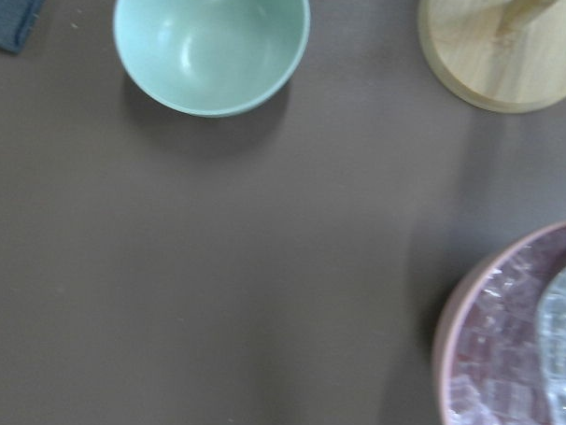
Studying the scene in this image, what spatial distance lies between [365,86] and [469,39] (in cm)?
8.9

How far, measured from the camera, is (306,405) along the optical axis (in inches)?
13.40

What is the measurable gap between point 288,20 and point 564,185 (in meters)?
0.256

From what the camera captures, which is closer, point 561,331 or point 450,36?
point 561,331

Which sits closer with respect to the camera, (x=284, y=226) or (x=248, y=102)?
(x=248, y=102)

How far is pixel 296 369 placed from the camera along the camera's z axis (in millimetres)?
342

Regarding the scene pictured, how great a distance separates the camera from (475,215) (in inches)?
13.70

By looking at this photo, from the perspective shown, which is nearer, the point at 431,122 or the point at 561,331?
the point at 561,331

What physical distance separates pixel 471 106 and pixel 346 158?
111 mm

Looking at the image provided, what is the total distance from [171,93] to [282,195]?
0.115m

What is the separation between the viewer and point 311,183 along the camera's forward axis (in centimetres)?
35.1

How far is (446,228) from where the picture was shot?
13.68 inches

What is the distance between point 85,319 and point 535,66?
41.2 centimetres

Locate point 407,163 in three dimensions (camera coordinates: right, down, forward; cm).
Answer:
(10.1, -3.9, 35.1)

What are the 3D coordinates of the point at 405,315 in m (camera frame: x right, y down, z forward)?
(0.097, 0.082, 0.343)

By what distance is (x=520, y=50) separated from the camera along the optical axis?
345mm

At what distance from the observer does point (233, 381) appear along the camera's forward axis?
342 mm

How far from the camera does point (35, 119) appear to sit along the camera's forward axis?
1.164ft

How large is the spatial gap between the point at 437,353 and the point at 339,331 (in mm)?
96

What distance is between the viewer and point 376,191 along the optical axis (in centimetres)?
35.0

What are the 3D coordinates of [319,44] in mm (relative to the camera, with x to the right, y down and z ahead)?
(30, -139, 357)
